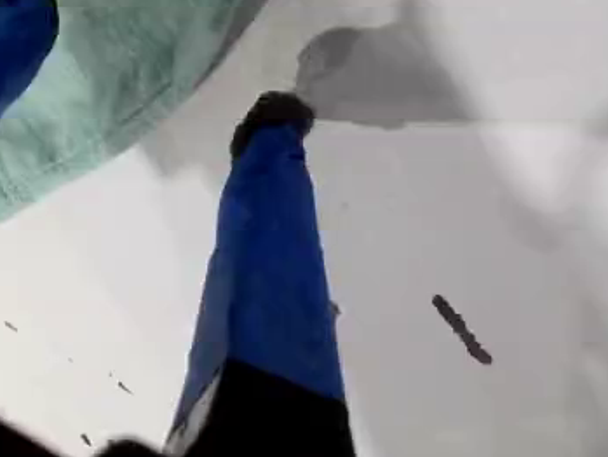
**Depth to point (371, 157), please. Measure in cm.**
About 14.5 centimeters from the camera.

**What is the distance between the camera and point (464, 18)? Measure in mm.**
126 millimeters.

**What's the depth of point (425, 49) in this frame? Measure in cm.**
Somewhere near 13.1 centimeters.

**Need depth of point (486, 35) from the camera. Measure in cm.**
I'd say 12.6 centimeters.

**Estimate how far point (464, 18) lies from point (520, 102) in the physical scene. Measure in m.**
Somewhere around 0.015 meters.

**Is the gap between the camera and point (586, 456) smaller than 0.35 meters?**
Yes.

